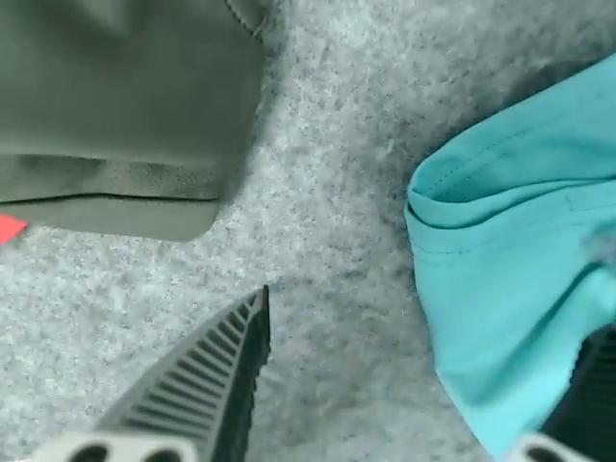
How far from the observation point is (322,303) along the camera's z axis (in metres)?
0.194

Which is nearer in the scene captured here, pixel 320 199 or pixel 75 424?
pixel 320 199

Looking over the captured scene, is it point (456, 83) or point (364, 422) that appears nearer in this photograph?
point (456, 83)

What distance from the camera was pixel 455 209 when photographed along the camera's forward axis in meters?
0.156

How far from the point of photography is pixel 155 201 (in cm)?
14.3

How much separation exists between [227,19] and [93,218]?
7.6 centimetres

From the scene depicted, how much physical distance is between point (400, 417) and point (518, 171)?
0.141 m

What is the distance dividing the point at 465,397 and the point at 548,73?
0.475ft

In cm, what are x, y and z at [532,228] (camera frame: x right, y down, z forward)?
(8.6, -0.2, 16.6)

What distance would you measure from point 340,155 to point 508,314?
0.099m

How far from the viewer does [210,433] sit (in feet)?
0.256

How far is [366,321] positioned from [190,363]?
0.117 meters

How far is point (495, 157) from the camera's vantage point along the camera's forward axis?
157 mm

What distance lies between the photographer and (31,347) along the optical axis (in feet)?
0.653

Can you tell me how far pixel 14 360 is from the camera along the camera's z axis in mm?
203

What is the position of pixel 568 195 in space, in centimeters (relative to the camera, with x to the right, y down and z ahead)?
(9.6, -1.4, 15.9)

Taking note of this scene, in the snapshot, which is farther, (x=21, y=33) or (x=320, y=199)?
(x=320, y=199)

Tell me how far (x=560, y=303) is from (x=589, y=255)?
24 millimetres

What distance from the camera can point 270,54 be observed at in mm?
146

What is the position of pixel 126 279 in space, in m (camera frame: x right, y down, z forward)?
(-0.076, 0.019, 0.184)

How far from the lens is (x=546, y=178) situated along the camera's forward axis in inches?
6.32

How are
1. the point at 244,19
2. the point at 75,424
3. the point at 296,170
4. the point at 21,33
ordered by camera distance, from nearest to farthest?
the point at 21,33 < the point at 244,19 < the point at 296,170 < the point at 75,424

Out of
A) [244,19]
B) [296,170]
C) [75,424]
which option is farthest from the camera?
[75,424]
